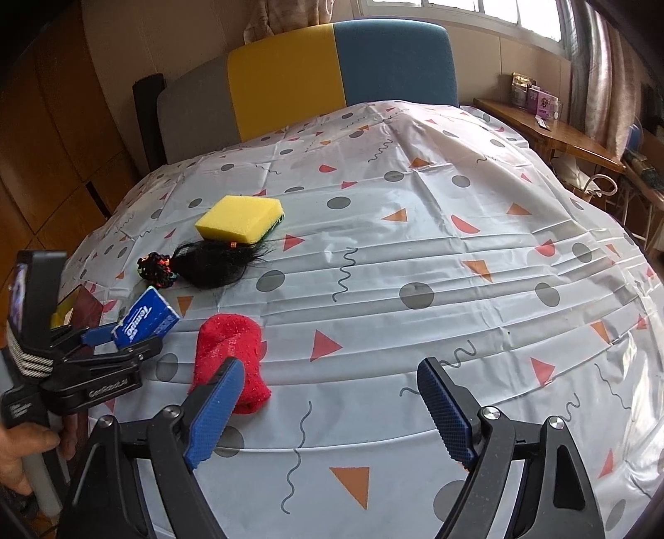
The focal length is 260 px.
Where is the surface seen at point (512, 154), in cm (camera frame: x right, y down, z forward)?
(32.3, -24.0, 31.7)

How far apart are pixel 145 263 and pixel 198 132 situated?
775 mm

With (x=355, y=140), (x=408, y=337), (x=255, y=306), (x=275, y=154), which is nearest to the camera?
(x=408, y=337)

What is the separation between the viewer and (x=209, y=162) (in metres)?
0.500

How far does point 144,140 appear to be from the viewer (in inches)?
31.30

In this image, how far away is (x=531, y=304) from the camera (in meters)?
0.182

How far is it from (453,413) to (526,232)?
0.276 m

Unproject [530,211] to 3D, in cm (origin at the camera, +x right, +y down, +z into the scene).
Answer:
(26.1, -10.2, 24.4)

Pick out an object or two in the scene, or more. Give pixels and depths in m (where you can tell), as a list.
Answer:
- red sock (230, 352)
- chair (332, 70): 0.575 m
- patterned tablecloth (415, 257): 0.241 m

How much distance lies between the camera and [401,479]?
4.93 inches

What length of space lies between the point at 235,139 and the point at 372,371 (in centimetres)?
90.3

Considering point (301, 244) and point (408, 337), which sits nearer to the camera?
point (408, 337)

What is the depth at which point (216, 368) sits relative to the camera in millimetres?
162

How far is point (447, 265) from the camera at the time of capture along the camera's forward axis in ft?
0.746

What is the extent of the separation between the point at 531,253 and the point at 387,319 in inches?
7.42

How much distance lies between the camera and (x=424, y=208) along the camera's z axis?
283 millimetres

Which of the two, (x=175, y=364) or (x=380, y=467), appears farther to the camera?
(x=175, y=364)

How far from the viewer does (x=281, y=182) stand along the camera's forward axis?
1.321 ft
